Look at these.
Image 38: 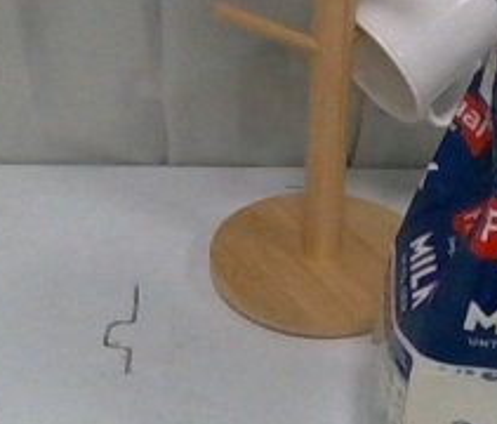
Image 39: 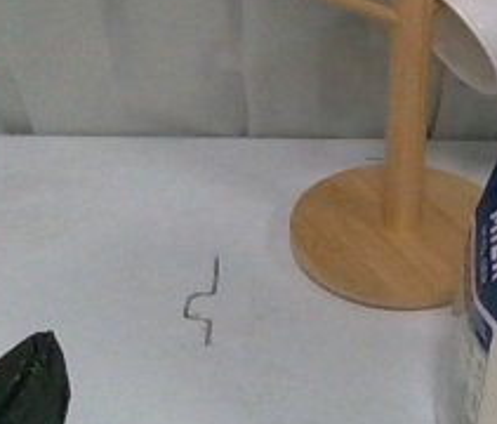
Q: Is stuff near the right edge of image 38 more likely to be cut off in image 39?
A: yes
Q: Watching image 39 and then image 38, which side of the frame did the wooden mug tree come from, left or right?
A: right
